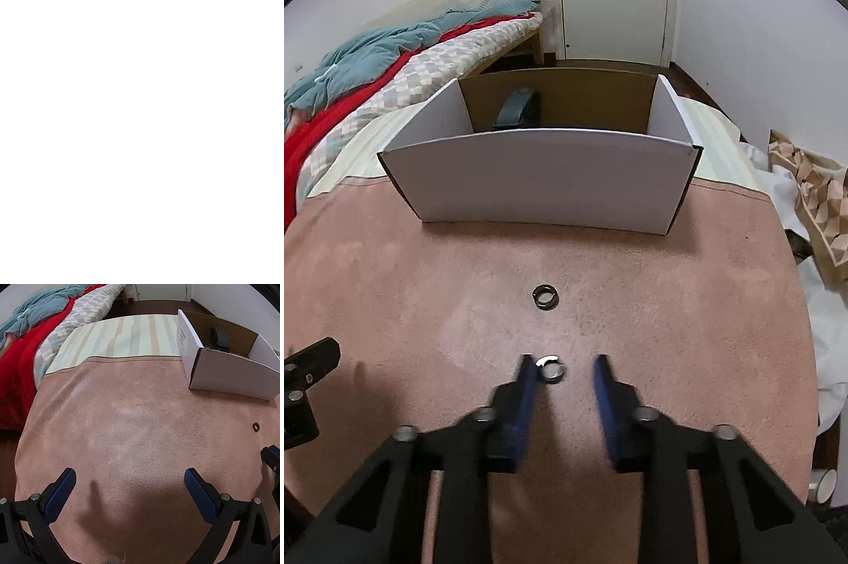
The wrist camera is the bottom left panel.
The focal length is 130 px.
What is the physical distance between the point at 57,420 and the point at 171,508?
0.182 m

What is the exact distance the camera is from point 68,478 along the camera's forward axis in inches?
3.45

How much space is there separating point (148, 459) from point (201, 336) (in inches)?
8.81

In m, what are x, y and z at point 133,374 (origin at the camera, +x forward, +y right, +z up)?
(0.179, -0.008, 0.070)

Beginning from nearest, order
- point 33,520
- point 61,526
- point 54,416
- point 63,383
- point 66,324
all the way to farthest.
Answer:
1. point 33,520
2. point 61,526
3. point 54,416
4. point 63,383
5. point 66,324

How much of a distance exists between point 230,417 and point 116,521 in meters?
0.184

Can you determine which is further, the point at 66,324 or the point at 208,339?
the point at 66,324

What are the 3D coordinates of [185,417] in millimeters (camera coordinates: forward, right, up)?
(148, 54, 8)

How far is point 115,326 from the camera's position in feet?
0.810

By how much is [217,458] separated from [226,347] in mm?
154

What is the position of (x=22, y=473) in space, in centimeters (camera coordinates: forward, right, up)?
(13.4, -18.3, -7.5)

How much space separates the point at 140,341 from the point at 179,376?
0.345ft

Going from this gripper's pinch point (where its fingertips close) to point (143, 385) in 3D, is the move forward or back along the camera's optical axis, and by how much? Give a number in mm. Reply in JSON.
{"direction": "forward", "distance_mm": 42}

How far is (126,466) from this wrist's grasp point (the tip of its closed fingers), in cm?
0.7

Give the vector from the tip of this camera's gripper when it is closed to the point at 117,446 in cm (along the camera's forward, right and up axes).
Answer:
(1.4, -1.4, 1.6)

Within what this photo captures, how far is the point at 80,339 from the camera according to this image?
0.243 metres

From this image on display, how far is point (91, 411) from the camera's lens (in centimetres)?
16.2

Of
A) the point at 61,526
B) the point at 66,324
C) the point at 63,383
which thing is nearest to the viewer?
the point at 61,526

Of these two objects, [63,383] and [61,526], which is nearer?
[61,526]

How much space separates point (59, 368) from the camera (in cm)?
20.9

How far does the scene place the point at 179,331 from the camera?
0.544 ft

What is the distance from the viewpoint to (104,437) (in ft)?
0.483

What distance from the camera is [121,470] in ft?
0.432

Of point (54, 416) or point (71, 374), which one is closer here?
point (54, 416)

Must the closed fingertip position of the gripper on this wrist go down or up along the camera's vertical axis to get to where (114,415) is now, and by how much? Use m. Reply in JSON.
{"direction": "up", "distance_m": 0.051}

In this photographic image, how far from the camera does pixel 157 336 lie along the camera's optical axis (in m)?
0.213

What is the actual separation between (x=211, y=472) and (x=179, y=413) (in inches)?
3.01
